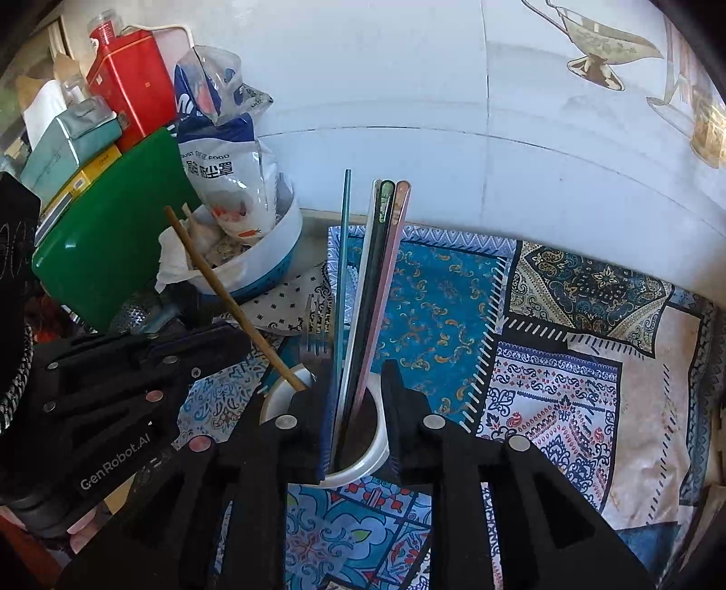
Camera distance of the spot at pixel (194, 178)?
Answer: About 10.3 in.
which is deeper the spot at pixel (586, 385) or the spot at pixel (439, 270)
Answer: That would be the spot at pixel (439, 270).
Order the spot at pixel (476, 258) and the spot at pixel (477, 366) by distance to the camera: which is closest?
Answer: I'd say the spot at pixel (477, 366).
What distance separates the spot at pixel (420, 320) from the camera?
Answer: The depth is 12.0 in.
Depth to the spot at pixel (463, 136), please.
Answer: Maybe 8.6 in.
